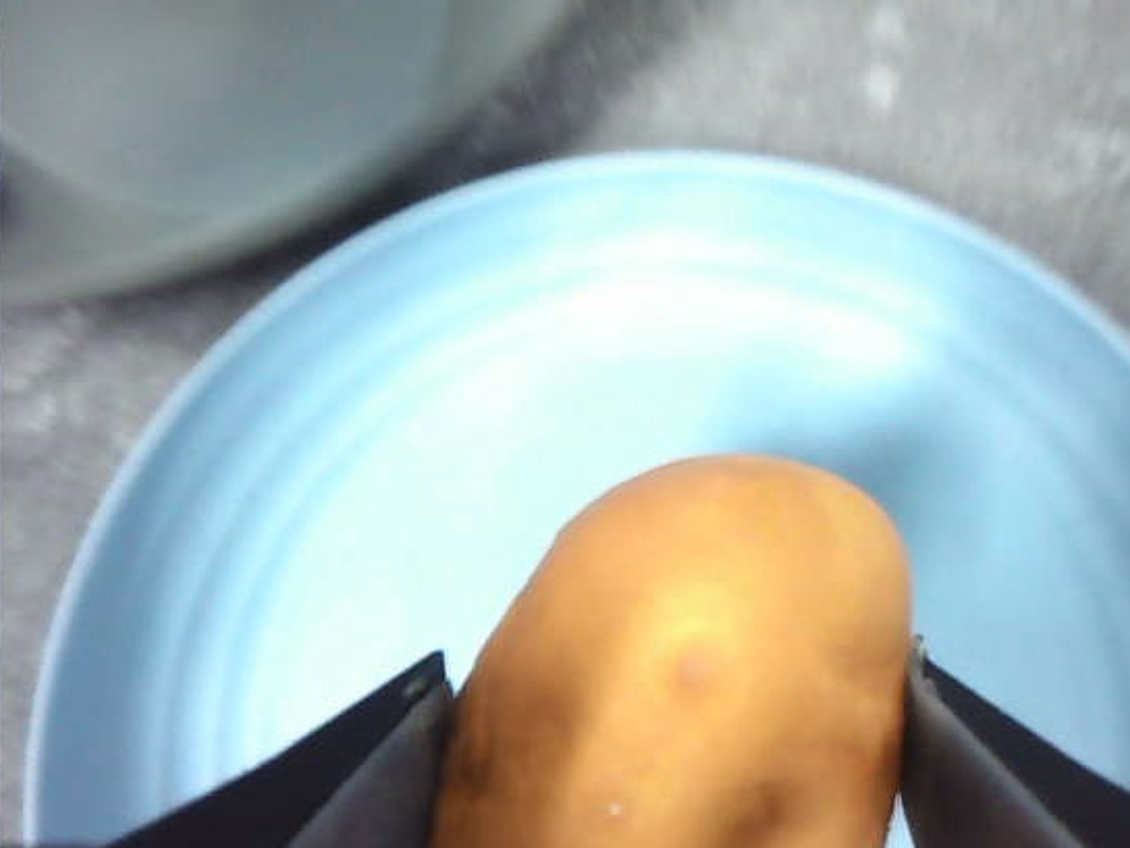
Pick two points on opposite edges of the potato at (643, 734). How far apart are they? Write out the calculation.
Physical size ≈ 5.5 cm
Edges: (459, 694), (893, 790)
Apparent size = sqrt((893 - 459)^2 + (790 - 694)^2) = 444 px
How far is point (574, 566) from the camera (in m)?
0.11
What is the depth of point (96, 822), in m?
0.16
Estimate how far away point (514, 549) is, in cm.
17.3
